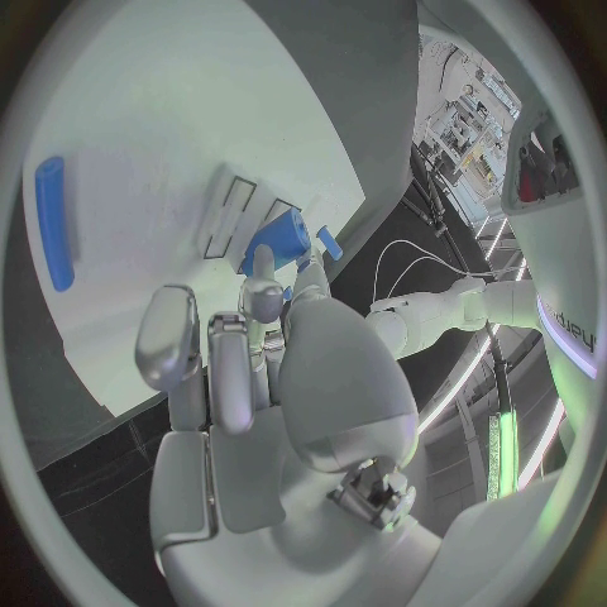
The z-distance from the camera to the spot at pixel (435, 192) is 18.7 inches.
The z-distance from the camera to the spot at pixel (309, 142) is 4.6 inches.
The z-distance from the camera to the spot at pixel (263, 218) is 5.0 inches.
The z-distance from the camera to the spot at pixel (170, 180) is 2.6 inches.
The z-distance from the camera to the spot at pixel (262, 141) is 3.6 inches.
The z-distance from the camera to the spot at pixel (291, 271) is 10.9 inches.
